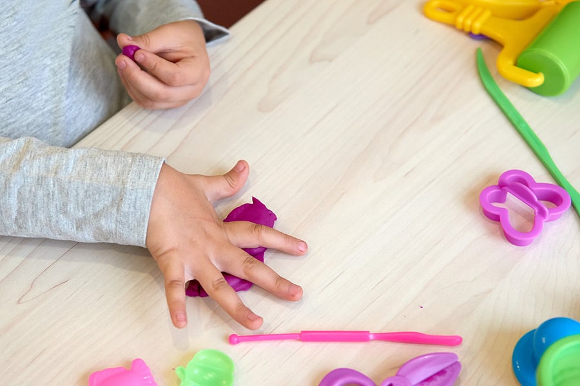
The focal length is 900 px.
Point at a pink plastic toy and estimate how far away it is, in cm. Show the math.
Pixel: (354, 336)
Edges: (231, 336), (461, 338)
Size in pixels = √((461 - 231)² + (338 - 336)²) = 230 px
True size ≈ 13.8 cm
Distance = focal length · true size / size in pixels = 900 · 13.8 / 230 = 54.0 cm
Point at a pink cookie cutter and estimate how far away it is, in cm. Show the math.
Pixel: (528, 197)
Edges: (479, 201), (569, 205)
Size in pixels = √((569 - 479)² + (205 - 201)²) = 90 px
True size ≈ 5.9 cm
Distance = focal length · true size / size in pixels = 900 · 5.9 / 90 = 59.0 cm
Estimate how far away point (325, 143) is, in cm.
64.4
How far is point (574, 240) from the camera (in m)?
0.579
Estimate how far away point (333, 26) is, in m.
0.720
